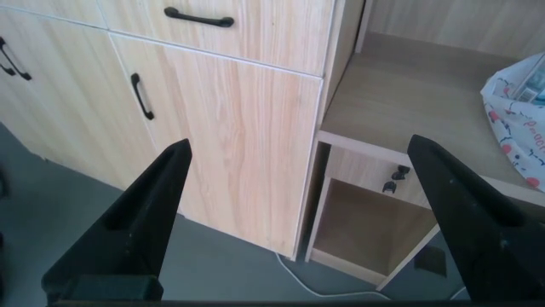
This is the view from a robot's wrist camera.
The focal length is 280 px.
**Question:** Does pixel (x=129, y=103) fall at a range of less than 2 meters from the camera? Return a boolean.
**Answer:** true

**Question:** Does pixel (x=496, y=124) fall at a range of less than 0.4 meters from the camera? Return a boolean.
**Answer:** false

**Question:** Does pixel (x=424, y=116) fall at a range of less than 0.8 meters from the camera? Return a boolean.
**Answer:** true

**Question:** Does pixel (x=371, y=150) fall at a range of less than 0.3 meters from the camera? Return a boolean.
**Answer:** false

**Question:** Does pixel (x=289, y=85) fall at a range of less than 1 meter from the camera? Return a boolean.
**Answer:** true

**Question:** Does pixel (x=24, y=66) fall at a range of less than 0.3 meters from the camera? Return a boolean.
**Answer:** false

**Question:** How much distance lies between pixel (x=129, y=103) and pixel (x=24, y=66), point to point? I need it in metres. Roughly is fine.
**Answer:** 0.36 meters

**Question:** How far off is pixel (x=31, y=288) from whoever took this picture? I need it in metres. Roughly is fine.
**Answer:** 1.01 meters

